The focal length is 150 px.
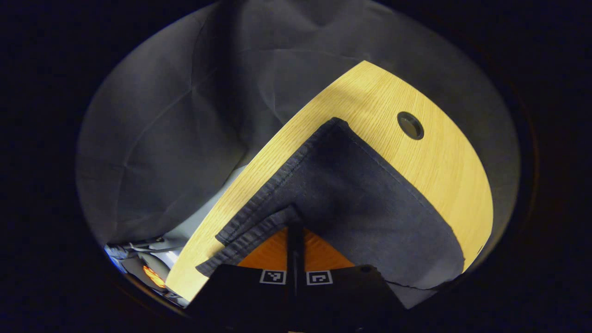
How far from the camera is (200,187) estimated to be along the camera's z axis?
2.281 feet

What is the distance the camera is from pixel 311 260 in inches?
3.24

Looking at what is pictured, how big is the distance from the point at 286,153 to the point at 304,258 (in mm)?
119

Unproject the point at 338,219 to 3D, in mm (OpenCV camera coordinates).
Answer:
(45, 60, 145)

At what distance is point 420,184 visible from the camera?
153 millimetres

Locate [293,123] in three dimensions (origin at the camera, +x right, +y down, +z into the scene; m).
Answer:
(-0.003, -0.063, 0.171)

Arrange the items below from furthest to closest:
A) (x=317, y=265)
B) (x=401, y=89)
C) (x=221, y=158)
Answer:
(x=221, y=158)
(x=401, y=89)
(x=317, y=265)

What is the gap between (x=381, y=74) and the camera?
0.200m

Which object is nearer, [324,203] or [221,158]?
[324,203]

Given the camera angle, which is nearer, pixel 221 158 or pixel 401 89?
pixel 401 89

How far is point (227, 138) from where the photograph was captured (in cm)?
57.7

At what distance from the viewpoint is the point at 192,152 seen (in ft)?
1.583

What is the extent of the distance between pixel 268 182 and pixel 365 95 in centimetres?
20.1

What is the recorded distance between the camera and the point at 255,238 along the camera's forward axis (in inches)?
5.37

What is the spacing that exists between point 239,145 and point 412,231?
73.0cm

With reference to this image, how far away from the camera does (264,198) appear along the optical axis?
0.151 metres

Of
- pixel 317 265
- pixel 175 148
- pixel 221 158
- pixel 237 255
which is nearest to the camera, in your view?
pixel 317 265

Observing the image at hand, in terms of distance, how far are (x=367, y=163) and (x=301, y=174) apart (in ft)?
0.259

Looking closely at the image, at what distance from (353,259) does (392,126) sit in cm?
20.3

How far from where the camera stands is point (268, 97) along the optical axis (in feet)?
1.615

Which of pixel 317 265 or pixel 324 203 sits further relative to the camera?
pixel 324 203

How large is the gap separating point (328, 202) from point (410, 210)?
117mm

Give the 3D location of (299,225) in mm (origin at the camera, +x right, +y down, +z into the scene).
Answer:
(4, 65, 142)
